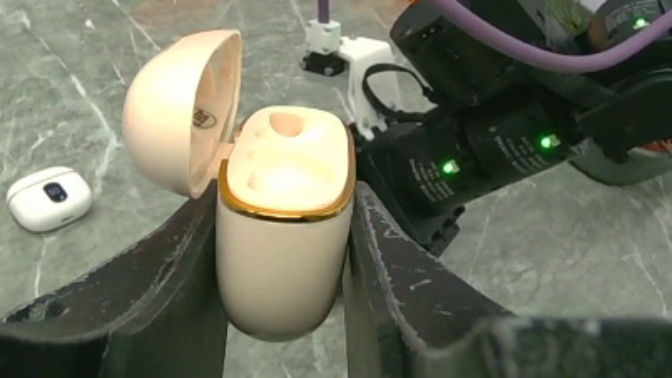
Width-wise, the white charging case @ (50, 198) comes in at 5.1 cm.
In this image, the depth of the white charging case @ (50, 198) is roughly 45.2 cm.
